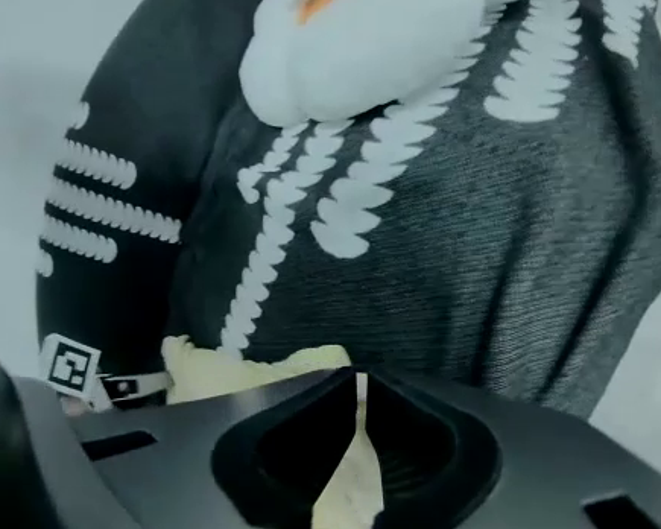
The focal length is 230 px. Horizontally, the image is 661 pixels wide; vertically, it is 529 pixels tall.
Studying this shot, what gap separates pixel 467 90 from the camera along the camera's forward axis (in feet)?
0.327

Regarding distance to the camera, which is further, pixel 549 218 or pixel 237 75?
pixel 237 75

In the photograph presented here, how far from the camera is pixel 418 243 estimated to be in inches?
4.53

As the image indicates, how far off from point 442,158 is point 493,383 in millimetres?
118

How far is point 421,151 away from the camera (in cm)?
11.7

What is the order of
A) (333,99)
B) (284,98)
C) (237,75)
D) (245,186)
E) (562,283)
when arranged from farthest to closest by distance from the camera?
(237,75) → (245,186) → (284,98) → (333,99) → (562,283)

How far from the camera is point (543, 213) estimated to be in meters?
0.078

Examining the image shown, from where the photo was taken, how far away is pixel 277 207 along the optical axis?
0.630 feet

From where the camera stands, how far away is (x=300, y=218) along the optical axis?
172 millimetres

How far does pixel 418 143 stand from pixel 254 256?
6.42 inches

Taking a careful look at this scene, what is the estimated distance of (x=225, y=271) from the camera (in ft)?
0.810

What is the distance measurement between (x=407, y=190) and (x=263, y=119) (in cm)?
19.6

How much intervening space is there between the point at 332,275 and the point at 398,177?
7.4 cm

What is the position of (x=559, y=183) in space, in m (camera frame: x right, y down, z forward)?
(0.107, -0.038, 0.073)

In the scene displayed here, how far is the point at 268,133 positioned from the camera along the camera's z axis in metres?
0.229

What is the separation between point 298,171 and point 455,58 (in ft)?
0.463

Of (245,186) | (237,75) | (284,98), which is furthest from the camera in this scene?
(237,75)

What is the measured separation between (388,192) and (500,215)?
0.208ft

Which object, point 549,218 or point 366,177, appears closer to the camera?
point 549,218

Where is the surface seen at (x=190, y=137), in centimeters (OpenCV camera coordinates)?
(-24.2, -20.8, 33.3)

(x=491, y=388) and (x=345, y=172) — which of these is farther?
(x=345, y=172)

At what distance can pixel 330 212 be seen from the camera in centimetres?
15.5

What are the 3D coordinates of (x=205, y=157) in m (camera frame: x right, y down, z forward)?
(-0.221, -0.182, 0.359)
